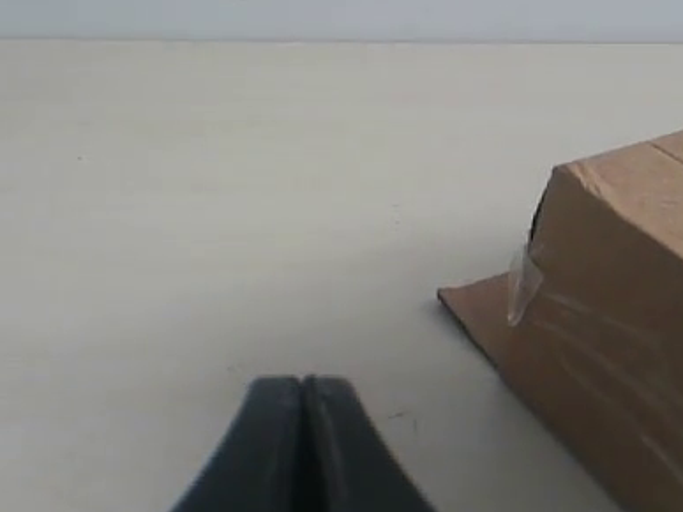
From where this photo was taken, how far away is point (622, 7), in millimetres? 666 mm, roughly.
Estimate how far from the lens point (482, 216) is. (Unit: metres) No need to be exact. Its depth is about 0.47 m.
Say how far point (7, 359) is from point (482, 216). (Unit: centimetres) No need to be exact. Straight line: 25 cm.
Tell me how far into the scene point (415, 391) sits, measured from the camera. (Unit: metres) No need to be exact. Somewhere near 0.36 m.
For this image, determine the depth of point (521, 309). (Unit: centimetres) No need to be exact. Point (521, 309) sits about 34 cm away.
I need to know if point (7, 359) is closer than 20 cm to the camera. no
